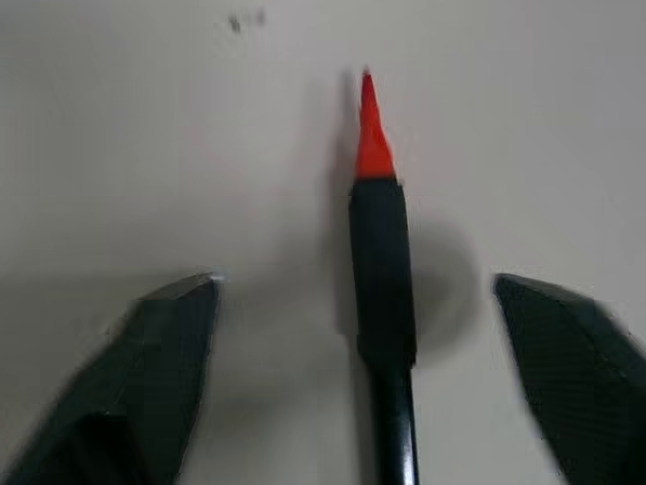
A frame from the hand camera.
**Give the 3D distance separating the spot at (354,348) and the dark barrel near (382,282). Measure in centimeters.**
Roughly 2.1 cm.

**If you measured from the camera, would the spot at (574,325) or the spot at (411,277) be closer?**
The spot at (574,325).

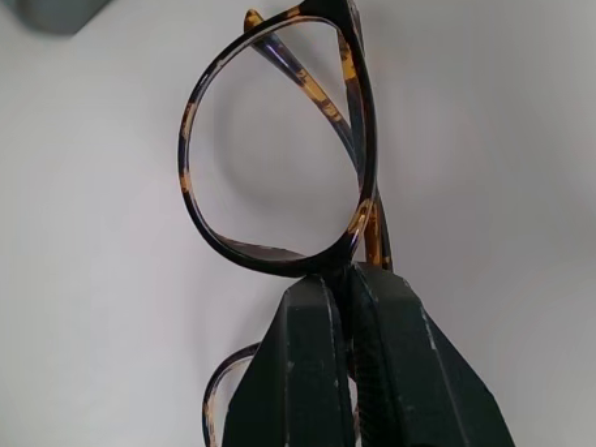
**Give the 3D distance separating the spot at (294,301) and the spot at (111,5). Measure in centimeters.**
Roughly 10.9 cm.

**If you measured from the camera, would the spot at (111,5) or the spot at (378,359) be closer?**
The spot at (378,359).

